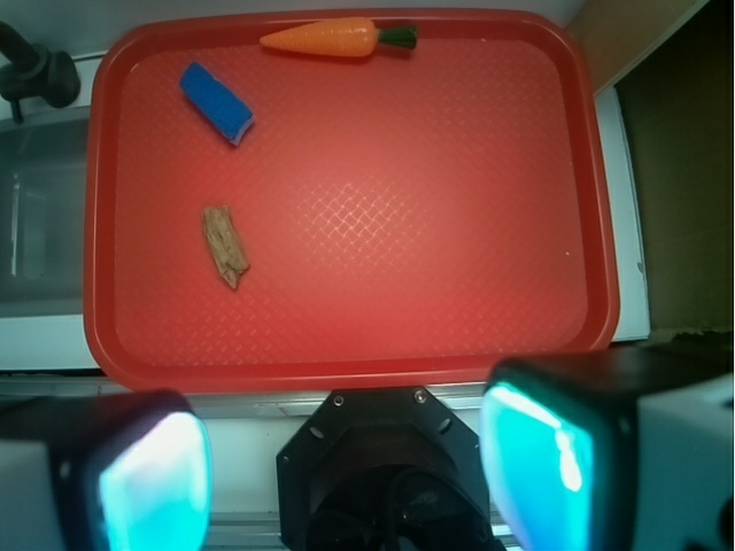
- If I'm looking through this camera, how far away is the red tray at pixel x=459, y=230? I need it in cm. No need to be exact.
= 30
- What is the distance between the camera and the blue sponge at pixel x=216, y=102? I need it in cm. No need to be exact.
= 29
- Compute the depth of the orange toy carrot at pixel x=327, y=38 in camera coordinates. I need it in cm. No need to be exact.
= 29
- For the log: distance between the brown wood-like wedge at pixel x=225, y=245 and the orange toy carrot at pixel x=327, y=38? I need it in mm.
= 184
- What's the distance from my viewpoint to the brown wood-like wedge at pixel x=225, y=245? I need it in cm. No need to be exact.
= 29
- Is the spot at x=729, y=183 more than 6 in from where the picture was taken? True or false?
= True
